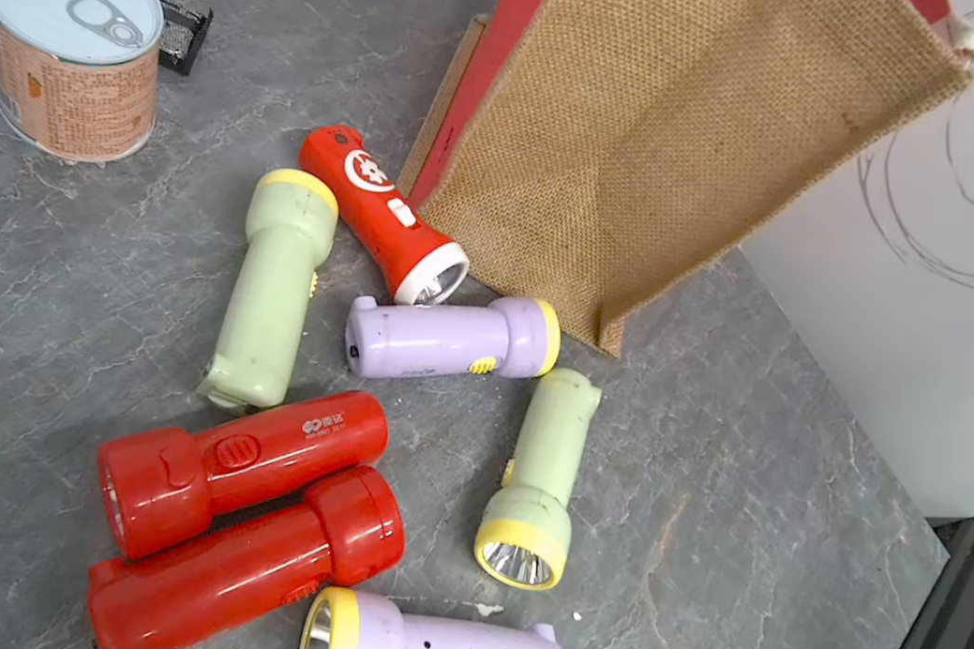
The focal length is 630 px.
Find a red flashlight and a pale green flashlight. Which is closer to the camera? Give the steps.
Red flashlight: at (176, 477), depth ≈ 24.0 cm
Pale green flashlight: at (532, 517), depth ≈ 30.5 cm
Comparison: 24.0 < 30.5
Closer to the camera: red flashlight
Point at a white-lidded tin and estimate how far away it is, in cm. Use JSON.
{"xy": [76, 21], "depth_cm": 28.9}
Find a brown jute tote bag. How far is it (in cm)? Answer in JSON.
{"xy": [720, 48], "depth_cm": 30.2}
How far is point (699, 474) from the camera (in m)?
0.433
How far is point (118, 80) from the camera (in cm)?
29.7
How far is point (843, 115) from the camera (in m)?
0.289
